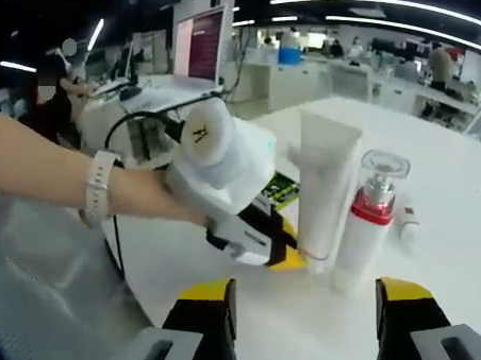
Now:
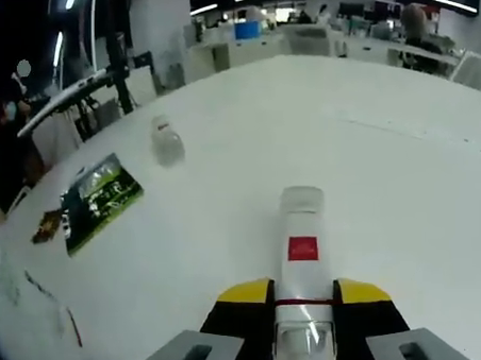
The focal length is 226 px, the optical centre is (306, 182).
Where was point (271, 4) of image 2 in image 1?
[305, 28]
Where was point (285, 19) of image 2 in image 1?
[319, 46]
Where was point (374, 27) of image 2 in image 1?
[402, 65]
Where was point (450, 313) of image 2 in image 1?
[453, 247]
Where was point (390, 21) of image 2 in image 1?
[417, 62]
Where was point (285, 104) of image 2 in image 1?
[364, 149]
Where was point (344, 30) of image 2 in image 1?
[373, 64]
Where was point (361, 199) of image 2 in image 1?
[416, 205]
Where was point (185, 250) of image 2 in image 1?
hidden
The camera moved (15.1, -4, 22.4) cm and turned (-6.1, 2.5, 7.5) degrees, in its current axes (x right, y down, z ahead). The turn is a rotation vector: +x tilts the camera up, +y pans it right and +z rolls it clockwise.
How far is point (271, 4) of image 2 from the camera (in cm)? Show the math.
Same point in image 1: (305, 28)
Lens distortion: too large to triangulate
Depth ~ 397.7 cm
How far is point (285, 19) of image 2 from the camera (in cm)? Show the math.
Same point in image 1: (319, 46)
Lens distortion: too large to triangulate
Depth ~ 425.2 cm
